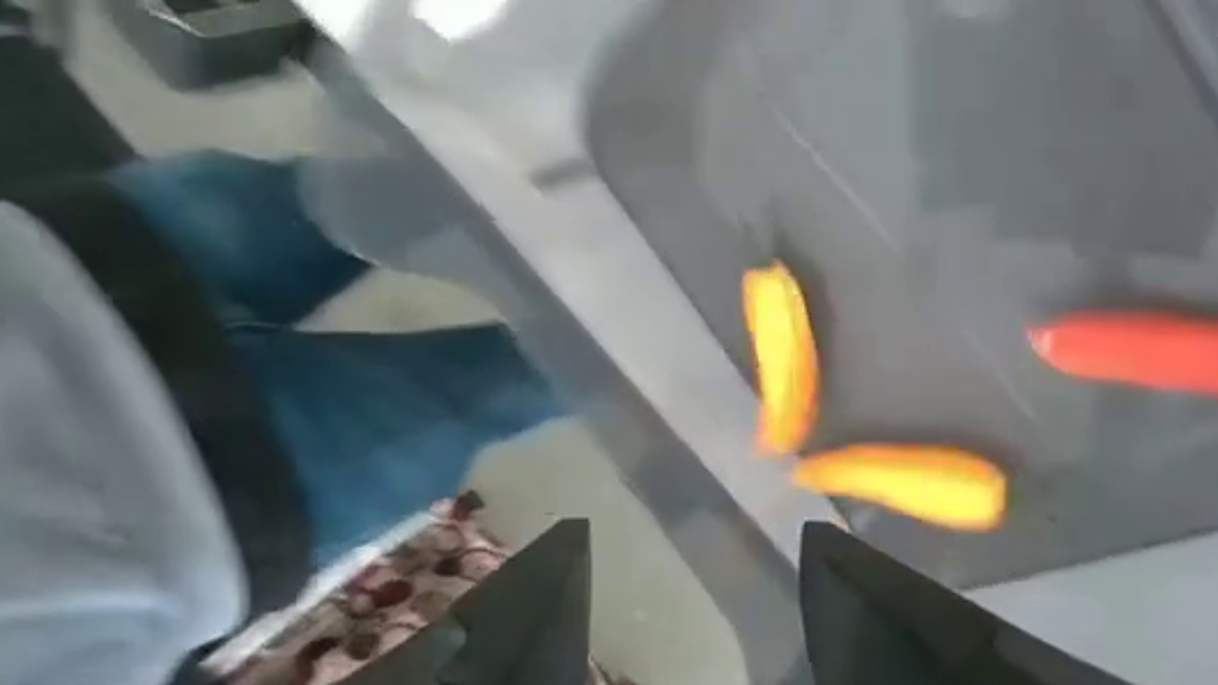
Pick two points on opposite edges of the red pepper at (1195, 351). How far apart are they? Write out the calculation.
Physical size ≈ 1.5 cm
Edge pixels: (1191, 391), (1200, 318)
Size in pixels = √((1200 − 1191)² + (391 − 318)²) = 74 px
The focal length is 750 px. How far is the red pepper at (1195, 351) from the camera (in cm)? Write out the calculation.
Depth = focal length × physical size / size in pixels = 750 × 1.5 / 74 = 15.2 cm
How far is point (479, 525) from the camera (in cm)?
178.5
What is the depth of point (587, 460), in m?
1.48
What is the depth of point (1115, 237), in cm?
15.4
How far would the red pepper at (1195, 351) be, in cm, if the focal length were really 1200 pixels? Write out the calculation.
Depth = focal length × physical size / size in pixels = 1200 × 1.5 / 74 = 24.3 cm
